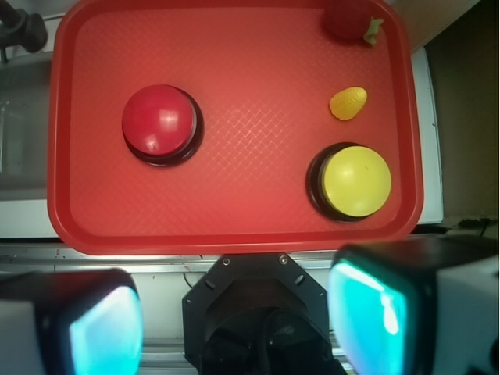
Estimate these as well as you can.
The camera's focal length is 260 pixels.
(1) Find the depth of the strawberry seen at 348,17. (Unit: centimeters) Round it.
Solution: Around 26 centimeters.
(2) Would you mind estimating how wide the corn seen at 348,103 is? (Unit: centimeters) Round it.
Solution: roughly 4 centimeters
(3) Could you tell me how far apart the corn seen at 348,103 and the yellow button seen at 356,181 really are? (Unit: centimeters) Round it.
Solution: approx 8 centimeters
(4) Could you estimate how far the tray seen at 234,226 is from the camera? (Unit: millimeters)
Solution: Its depth is about 279 millimeters.
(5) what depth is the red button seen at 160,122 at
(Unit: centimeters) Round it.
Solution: Roughly 23 centimeters from the viewpoint.
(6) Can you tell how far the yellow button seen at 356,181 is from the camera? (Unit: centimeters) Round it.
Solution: I'd estimate 25 centimeters.
